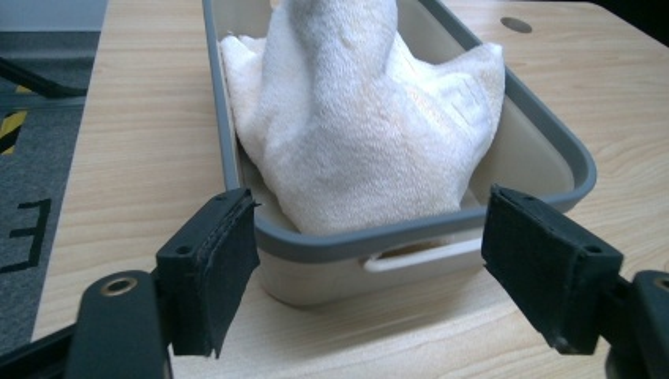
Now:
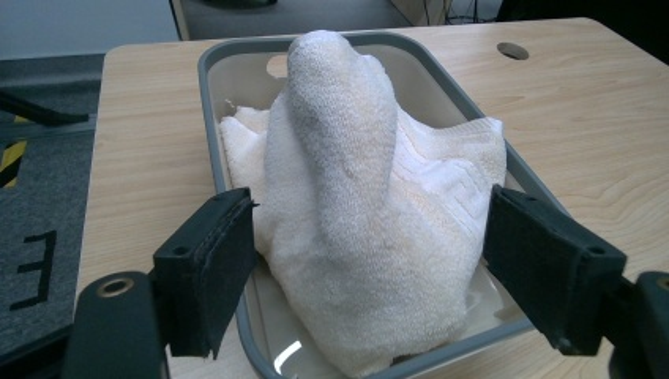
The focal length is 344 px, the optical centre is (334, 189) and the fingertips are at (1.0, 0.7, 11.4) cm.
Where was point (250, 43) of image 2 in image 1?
out of view
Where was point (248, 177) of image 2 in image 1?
[246, 85]
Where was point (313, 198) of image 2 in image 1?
[309, 89]
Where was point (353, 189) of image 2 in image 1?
[349, 56]
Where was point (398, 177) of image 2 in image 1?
[395, 78]
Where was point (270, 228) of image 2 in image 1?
[265, 124]
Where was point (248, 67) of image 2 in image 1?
[251, 1]
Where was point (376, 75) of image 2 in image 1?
out of view
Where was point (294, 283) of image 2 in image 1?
[285, 171]
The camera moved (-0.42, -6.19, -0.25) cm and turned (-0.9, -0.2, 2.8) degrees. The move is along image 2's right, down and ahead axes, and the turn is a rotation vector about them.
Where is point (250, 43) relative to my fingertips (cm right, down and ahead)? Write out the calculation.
Same point in image 1: out of view, so can't triangulate
Estimated depth: about 28.5 cm
Right of the camera: about -7.1 cm
Down from the camera: about -12.2 cm
From the fingertips = (right, down, depth) - fingertips = (-7.1, -12.2, 28.5) - (1.0, 0.7, 11.4) = (-8.1, -12.9, 17.1) cm
If I closed now, would that point be between the fingertips? no
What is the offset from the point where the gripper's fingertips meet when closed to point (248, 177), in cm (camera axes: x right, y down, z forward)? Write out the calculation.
Same point in image 1: (246, 85)
Lens distortion: small
Without the rotation = (246, 85) rotated by (0.9, 0.2, -2.8) degrees = (242, 84)
Shift in y = 84 - 177 = -93 px
Pixels from centre = 84 - 189 = -105 px
Depth = (focal length * move down - pixels from centre * move ahead) / shift = (344 * (-6.19) - (-105) * (-0.25)) / (-93) = (-2129.36 - 26.25) / (-93) = -2155.61 / (-93) = 23.2 cm
Right of the camera = (x - centre x) * depth / focal length = (248 - 334) * 23.2 / 344 = -5.8 cm
Down from the camera = (y - centre y) * depth / focal length = (177 - 189) * 23.2 / 344 = -0.8 cm
From the fingertips = (right, down, depth) - fingertips = (-5.8, -0.8, 23.2) - (1.0, 0.7, 11.4) = (-6.8, -1.5, 11.8) cm
If I closed now, would that point be between the fingertips? no
